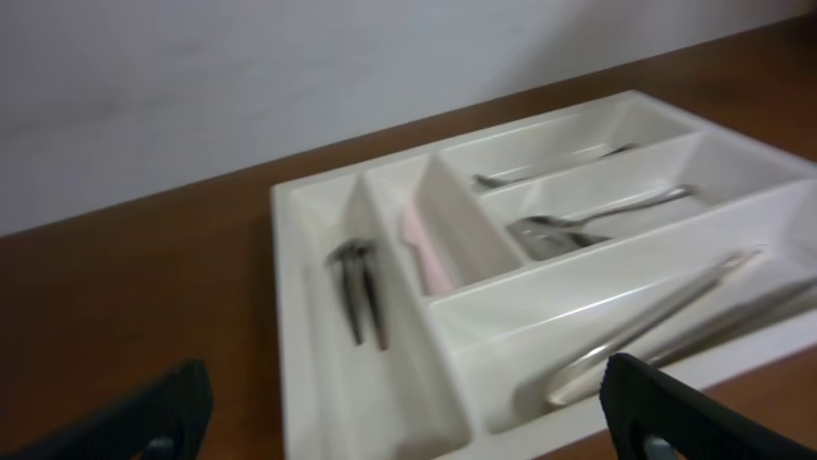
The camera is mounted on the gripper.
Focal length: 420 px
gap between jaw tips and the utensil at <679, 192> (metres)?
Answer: The utensil at <679, 192> is 0.418 m away.
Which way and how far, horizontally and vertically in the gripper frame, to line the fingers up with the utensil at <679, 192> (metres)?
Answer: You'd move 0.267 m right and 0.073 m down.
